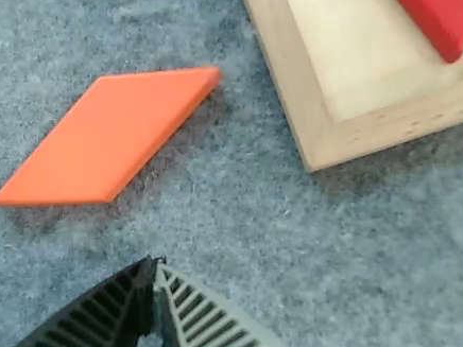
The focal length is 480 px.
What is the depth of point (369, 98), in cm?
12.4
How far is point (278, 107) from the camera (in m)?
0.13
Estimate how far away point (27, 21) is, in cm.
14.8
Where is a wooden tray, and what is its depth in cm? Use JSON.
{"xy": [327, 128], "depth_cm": 12.1}
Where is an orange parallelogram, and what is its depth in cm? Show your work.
Position in the image: (106, 136)
Endpoints: (73, 106), (141, 168)
Apparent size = √((141 - 73)² + (168 - 106)²) = 92 px
Physical size ≈ 2.6 cm
Distance = focal length · physical size / apparent size = 480 · 2.6 / 92 = 13.6 cm
